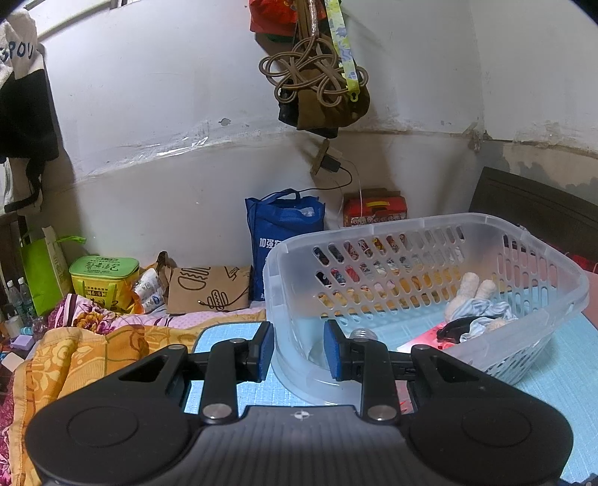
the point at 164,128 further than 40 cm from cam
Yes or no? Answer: yes
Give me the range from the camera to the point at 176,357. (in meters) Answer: 0.082 m
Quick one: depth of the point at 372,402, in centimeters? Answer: 6.6 cm
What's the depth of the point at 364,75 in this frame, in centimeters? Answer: 62.4 cm
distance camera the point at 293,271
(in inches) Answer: 10.9 in
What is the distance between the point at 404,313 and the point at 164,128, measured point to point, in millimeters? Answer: 924 mm
